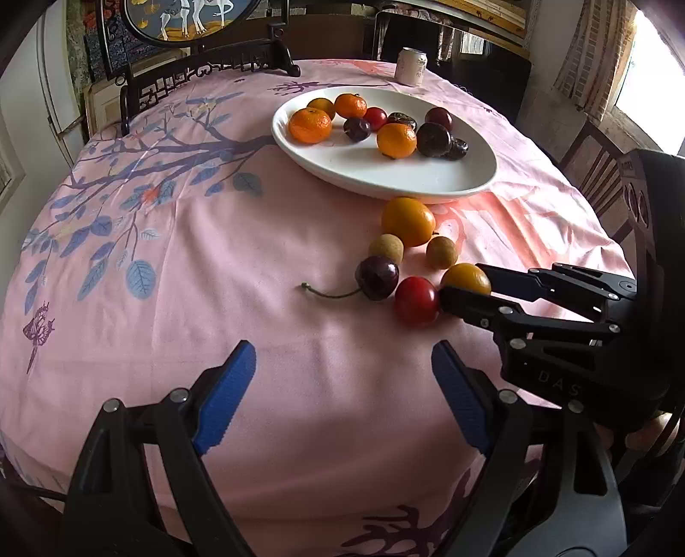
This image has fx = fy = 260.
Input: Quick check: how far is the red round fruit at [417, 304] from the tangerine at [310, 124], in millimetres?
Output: ~201 mm
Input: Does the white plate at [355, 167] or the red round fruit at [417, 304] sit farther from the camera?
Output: That's the white plate.
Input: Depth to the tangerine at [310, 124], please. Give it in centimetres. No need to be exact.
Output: I'd estimate 23 cm.
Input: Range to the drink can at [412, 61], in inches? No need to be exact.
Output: 16 in.
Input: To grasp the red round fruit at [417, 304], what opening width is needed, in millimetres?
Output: It measures about 27 mm.
